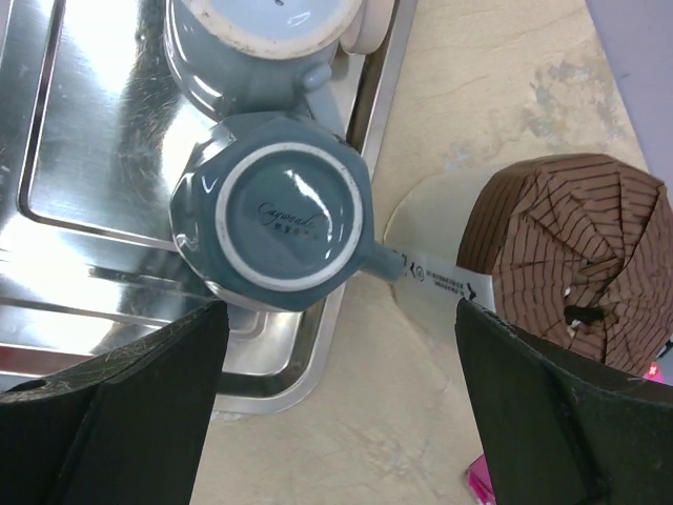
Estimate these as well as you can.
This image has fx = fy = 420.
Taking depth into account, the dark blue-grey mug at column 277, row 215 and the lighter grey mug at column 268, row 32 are 6cm apart.
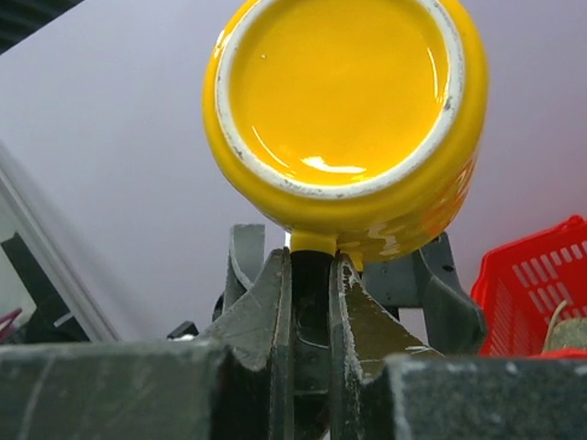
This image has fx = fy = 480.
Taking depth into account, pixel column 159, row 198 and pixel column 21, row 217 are 23cm apart.
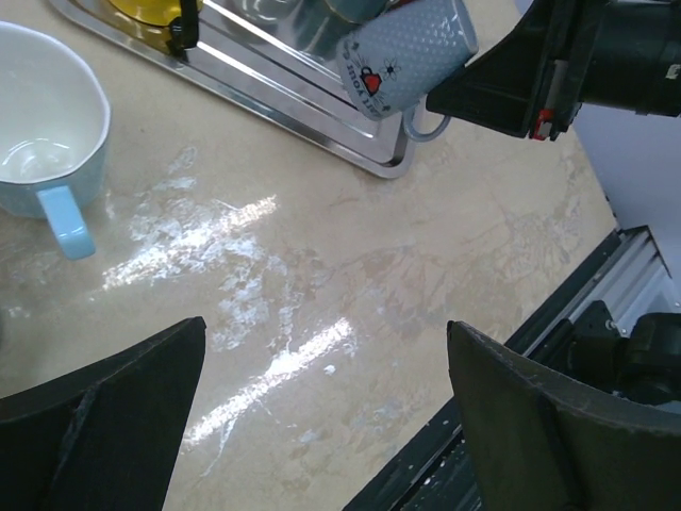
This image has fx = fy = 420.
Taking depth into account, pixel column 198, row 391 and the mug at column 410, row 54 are 29cm apart.
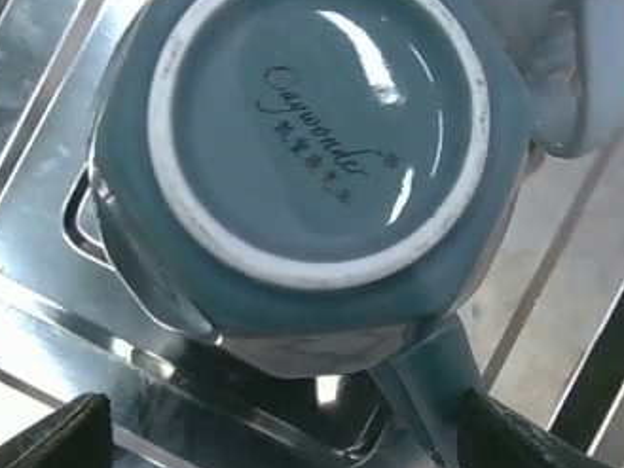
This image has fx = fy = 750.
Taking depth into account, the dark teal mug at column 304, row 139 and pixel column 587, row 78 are 10cm apart.
